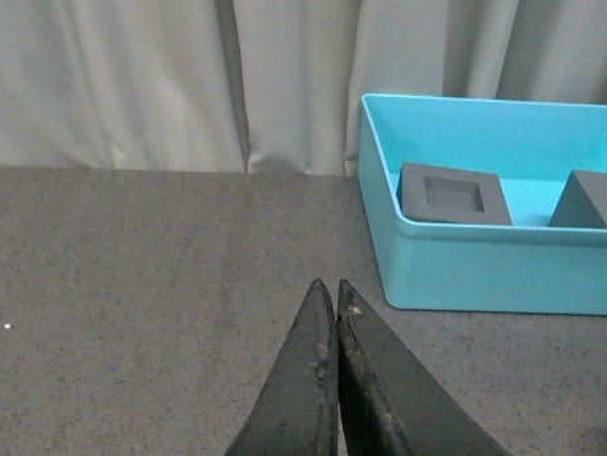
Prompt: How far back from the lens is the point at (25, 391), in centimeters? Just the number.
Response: 37.8

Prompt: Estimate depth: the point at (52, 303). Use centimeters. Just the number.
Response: 44.8

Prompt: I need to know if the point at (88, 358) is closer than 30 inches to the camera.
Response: Yes

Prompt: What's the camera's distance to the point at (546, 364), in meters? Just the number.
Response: 0.439

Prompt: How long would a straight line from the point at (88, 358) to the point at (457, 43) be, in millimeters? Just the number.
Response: 483

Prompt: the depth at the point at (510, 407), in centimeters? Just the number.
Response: 40.4

